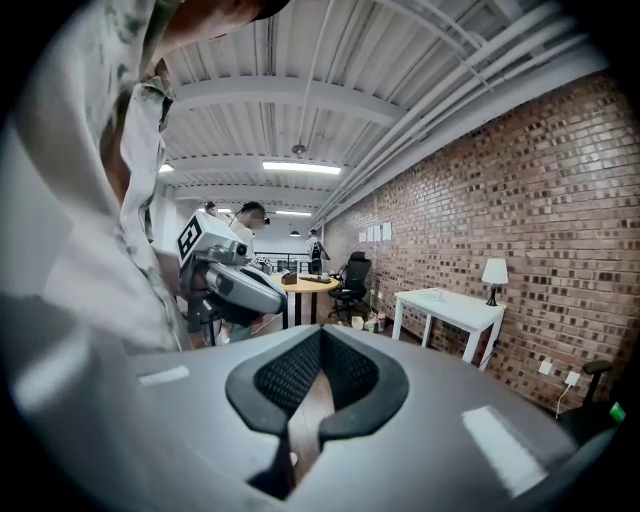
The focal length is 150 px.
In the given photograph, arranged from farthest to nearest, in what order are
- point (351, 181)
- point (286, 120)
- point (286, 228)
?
point (286, 228) > point (351, 181) > point (286, 120)

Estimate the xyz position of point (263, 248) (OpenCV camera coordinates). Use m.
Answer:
(-2.059, -0.107, 4.957)

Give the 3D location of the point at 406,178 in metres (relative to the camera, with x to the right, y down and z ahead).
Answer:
(1.189, -1.052, 1.890)

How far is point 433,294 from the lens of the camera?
1038 mm

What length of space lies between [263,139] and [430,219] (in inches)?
108.39

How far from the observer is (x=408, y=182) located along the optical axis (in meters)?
1.859

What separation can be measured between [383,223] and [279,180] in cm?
292.0

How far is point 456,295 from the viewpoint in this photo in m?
1.110

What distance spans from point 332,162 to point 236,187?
9.548ft

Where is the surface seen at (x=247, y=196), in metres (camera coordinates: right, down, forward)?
(-2.231, -1.617, 4.009)

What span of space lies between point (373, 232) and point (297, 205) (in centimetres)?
303.8

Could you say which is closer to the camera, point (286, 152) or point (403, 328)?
point (403, 328)

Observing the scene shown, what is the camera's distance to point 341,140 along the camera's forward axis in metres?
2.144

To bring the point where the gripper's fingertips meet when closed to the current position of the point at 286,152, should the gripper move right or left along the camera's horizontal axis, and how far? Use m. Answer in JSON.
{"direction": "left", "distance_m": 0.691}

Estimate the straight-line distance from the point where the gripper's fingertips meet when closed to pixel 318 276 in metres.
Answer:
1.929

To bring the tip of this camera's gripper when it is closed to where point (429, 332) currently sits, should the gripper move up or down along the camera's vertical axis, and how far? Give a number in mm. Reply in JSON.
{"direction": "down", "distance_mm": 859}

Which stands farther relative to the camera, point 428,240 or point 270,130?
point 270,130

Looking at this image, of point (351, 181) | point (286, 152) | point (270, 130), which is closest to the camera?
point (270, 130)

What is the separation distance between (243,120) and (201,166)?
4.926 ft

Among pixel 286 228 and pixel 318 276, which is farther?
pixel 286 228

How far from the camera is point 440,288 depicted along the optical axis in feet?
4.466

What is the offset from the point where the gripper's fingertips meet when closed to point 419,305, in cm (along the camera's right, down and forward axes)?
(74.0, 36.0, 90.1)

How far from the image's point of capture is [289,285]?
5.111 ft

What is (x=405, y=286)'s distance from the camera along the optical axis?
190.5cm

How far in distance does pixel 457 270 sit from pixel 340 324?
1655 millimetres

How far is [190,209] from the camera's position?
4231 mm

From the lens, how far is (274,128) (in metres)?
1.849
